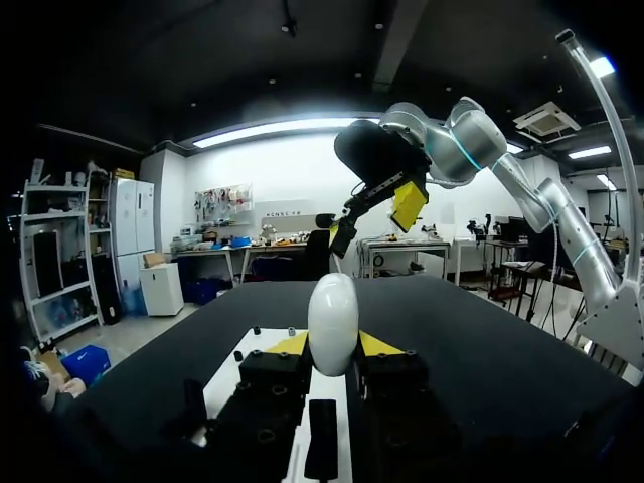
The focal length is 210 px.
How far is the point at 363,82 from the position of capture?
2.354 m

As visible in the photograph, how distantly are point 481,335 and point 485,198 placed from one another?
12.103ft

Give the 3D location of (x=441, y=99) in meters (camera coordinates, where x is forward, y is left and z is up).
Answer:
(2.380, -1.642, 2.425)

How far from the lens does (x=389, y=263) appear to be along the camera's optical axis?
3.064m

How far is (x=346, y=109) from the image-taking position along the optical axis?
8.121ft

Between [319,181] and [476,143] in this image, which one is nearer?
[476,143]

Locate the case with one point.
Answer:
[334, 322]

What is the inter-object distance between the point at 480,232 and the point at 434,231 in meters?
0.894

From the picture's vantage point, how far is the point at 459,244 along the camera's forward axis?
2.564 m

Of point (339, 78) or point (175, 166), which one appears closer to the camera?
point (339, 78)

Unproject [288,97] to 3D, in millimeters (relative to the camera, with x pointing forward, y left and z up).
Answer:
(2434, 708, 2286)

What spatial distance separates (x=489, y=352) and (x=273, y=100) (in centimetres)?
347.1

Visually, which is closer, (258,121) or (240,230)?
(258,121)

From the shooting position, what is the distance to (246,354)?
0.830 ft

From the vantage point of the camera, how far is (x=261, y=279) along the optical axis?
2.566 m

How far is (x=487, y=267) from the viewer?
2.912 meters

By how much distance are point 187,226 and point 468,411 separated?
3968 millimetres

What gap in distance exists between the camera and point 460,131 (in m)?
0.285
